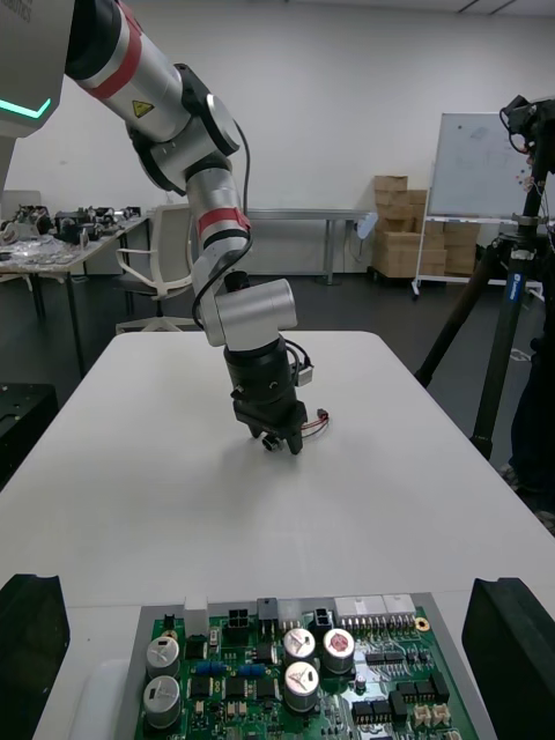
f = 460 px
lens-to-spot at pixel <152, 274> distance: 3.09m
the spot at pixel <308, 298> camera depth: 4.72m
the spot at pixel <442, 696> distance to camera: 0.24m
